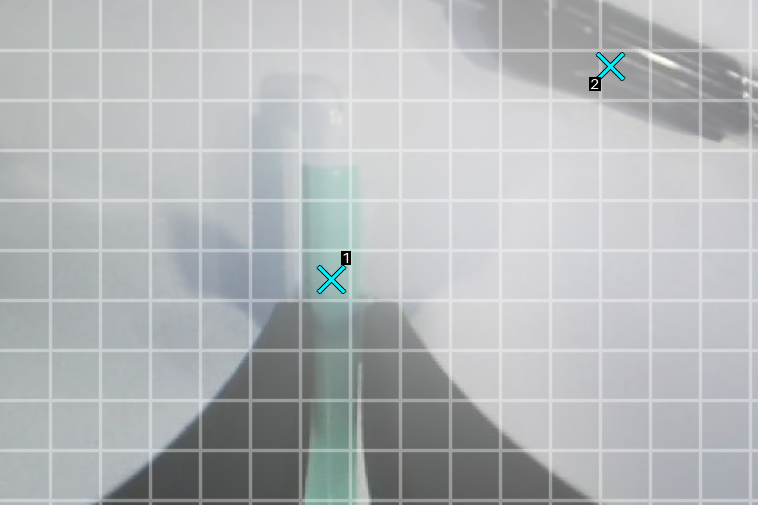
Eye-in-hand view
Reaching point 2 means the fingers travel 2 in to the right, 2 in up and 0 in forward.
